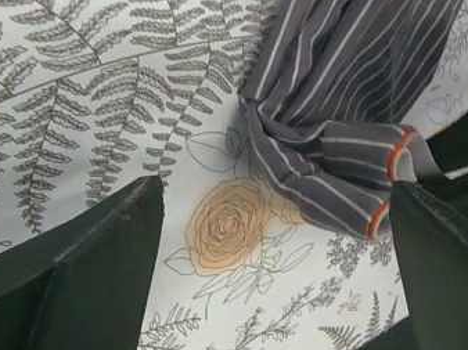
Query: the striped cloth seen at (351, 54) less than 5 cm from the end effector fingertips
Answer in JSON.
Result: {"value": false}
